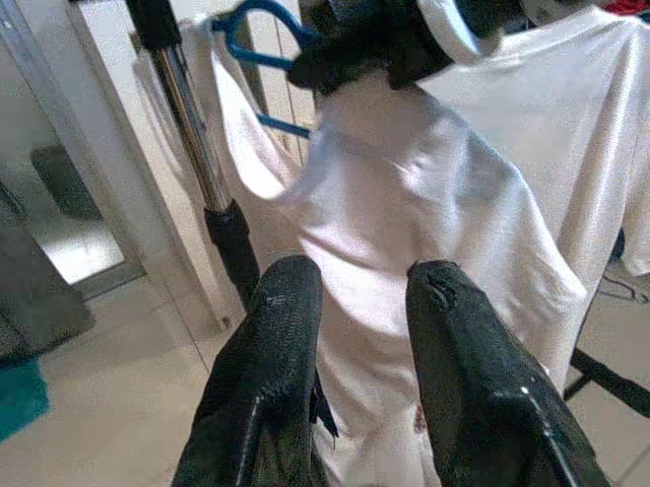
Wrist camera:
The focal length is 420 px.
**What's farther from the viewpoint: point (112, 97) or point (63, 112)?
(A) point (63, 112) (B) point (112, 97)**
A

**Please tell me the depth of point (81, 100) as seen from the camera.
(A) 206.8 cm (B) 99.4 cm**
B

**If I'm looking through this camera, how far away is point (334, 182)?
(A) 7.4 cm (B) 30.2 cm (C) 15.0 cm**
B

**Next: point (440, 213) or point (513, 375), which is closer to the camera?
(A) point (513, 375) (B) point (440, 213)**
A

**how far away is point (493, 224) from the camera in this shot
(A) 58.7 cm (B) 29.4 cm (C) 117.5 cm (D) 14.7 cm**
B

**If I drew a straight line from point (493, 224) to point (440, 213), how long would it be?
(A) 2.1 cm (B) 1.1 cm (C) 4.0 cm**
C

